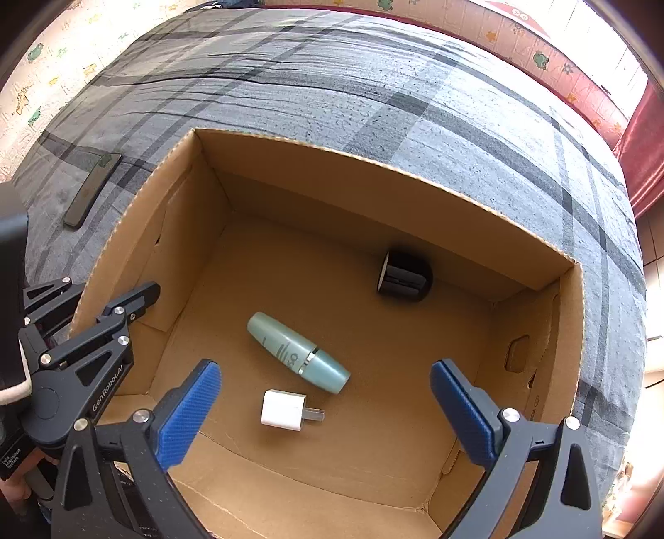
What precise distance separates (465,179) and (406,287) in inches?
7.31

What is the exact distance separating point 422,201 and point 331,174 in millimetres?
57

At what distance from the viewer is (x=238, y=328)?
0.211 m

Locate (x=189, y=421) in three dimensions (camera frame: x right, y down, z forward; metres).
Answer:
(-0.051, 0.049, 0.074)

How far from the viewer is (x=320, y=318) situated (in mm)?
213

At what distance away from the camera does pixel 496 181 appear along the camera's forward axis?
0.265 m

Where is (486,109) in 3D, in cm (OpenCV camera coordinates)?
(29.6, -33.2, 31.8)

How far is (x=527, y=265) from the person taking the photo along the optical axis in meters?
0.133

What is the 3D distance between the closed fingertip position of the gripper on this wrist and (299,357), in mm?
57

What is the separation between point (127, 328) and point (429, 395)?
232mm

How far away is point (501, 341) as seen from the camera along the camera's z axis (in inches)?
7.15

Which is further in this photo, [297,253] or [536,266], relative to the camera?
[297,253]

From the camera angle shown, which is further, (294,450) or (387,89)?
(387,89)

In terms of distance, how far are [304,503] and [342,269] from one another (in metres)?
0.212

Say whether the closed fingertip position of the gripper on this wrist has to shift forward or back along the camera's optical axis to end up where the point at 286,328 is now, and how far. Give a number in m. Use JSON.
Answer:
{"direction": "forward", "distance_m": 0.062}

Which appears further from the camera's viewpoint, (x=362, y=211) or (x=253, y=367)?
(x=253, y=367)

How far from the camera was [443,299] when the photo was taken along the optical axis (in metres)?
0.215

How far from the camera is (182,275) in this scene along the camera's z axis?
202 millimetres

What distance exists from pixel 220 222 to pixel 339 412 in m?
0.206

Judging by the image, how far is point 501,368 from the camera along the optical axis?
166 millimetres

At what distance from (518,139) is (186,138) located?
493 millimetres

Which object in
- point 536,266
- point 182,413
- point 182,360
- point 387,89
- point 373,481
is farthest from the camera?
point 387,89

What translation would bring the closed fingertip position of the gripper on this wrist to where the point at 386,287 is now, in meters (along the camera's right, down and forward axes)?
(0.044, -0.037, 0.064)

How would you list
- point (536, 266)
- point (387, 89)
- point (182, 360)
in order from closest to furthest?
1. point (536, 266)
2. point (182, 360)
3. point (387, 89)

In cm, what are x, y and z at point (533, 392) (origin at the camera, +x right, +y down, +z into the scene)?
(13.7, 6.9, 11.8)

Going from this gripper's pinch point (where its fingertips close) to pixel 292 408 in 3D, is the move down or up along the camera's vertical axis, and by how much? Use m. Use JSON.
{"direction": "down", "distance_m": 0.049}

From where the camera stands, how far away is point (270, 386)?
0.647 feet
